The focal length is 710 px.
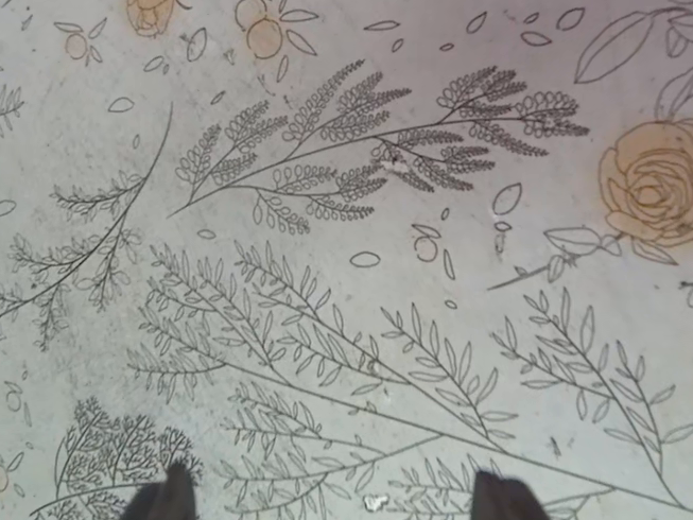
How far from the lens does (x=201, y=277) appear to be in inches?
8.17

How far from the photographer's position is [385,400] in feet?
0.637

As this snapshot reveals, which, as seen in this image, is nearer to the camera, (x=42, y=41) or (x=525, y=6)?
(x=525, y=6)

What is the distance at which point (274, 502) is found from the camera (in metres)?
0.211

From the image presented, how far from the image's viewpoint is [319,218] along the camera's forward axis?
0.627 ft

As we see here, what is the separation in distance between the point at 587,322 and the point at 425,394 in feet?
0.143

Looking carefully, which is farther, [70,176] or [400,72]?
[70,176]

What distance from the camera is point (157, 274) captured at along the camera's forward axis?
213mm

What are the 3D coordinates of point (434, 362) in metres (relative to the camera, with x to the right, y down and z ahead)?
(0.022, 0.022, 0.188)

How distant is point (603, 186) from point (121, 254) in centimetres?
13.7

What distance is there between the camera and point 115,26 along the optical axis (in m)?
0.203

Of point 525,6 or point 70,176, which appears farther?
point 70,176

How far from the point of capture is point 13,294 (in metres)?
0.234

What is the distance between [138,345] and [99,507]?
0.168 feet

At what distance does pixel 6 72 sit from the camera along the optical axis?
22.0 centimetres

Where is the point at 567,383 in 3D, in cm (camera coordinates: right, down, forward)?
(5.1, 2.5, 17.7)

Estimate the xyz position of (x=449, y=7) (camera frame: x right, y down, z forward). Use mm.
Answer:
(25, -58, 169)

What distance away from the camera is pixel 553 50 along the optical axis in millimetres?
163

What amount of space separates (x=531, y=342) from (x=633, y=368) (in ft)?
0.074

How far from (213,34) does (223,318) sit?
75mm

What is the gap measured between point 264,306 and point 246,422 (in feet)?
0.104
